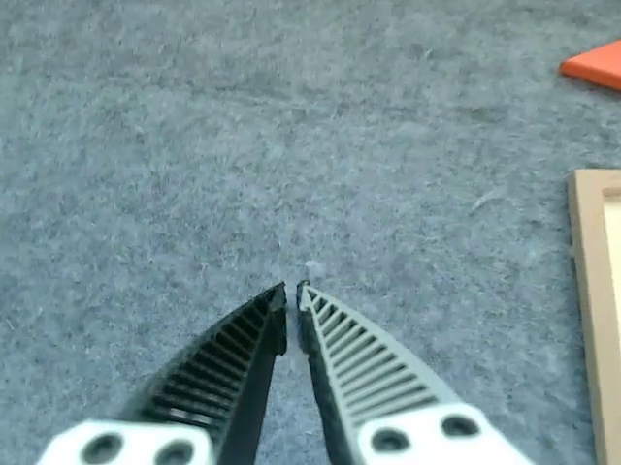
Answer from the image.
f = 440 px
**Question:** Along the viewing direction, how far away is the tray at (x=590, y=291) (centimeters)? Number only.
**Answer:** 17.6

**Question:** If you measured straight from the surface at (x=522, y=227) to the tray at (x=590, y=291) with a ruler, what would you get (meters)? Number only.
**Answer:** 0.037

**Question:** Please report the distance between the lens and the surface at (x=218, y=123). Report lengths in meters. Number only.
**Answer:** 0.234

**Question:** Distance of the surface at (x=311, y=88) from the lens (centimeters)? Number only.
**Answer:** 23.1

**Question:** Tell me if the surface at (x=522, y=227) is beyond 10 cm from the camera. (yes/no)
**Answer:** Yes

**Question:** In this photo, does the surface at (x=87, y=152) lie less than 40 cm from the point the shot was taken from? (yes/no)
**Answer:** Yes

